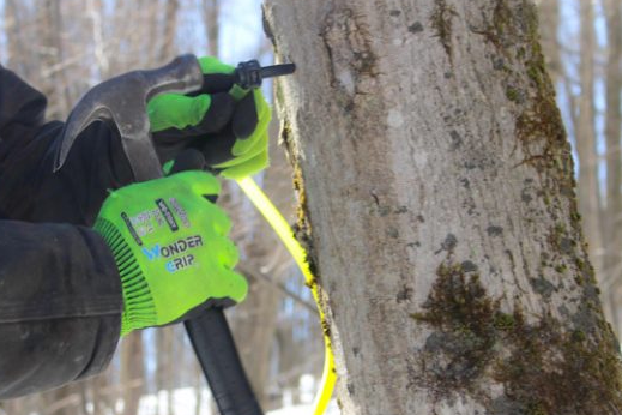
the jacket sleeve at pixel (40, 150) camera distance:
42.8 in
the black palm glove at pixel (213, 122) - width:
4.1 in
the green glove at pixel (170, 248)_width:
3.9 in
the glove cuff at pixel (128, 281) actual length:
3.2 in
